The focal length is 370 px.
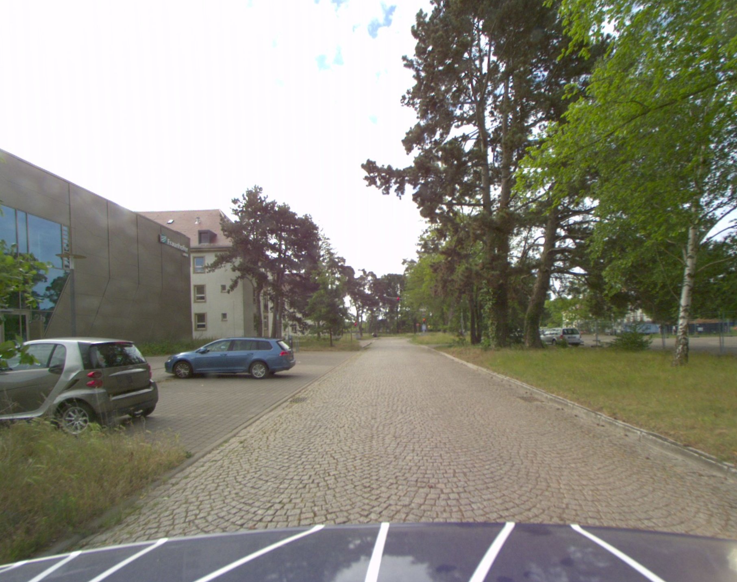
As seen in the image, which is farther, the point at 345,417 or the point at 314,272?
the point at 314,272

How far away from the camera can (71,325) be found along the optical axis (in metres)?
12.7

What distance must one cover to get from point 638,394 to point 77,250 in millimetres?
26795

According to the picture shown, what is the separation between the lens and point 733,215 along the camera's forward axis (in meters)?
9.00

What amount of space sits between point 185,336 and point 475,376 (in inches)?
1077

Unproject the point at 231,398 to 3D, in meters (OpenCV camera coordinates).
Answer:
(-3.66, 2.91, 9.87)

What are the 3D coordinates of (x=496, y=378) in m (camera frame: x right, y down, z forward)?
(4.20, 2.85, 11.63)

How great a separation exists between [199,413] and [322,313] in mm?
27084

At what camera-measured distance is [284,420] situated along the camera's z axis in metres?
7.51

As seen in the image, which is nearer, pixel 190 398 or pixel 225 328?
pixel 190 398

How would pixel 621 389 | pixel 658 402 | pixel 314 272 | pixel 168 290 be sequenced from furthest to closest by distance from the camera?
pixel 314 272 > pixel 168 290 > pixel 621 389 > pixel 658 402

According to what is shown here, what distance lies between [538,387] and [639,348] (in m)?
12.4

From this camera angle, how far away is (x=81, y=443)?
465 cm

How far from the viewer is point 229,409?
8.55m

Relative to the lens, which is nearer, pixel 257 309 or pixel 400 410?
pixel 400 410

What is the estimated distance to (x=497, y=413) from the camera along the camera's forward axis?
7162 mm

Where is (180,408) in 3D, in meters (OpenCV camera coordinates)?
(-4.38, 2.76, 8.57)

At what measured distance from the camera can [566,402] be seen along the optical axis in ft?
24.3

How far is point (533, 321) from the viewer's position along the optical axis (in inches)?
786

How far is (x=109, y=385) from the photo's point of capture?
20.0 feet

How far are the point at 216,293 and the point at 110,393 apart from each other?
4245 cm

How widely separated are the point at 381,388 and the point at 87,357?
272 inches

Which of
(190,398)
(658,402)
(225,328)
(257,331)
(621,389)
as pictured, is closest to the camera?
(658,402)
